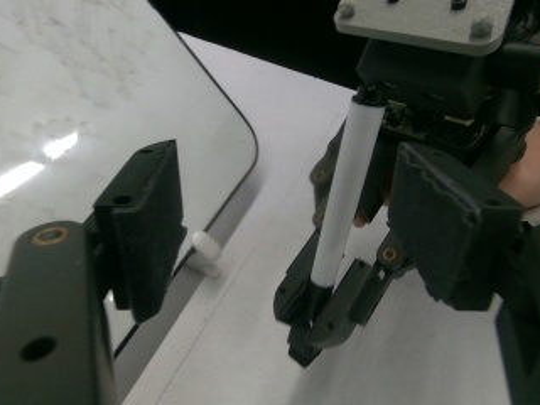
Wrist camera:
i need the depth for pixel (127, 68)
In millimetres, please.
239 millimetres
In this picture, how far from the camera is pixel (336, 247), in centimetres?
14.3 centimetres
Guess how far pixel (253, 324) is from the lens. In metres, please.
0.240 metres
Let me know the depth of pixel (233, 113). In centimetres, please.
29.7 centimetres
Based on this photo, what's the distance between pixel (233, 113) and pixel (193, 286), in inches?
5.5 inches
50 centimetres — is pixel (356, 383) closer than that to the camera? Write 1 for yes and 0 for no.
1
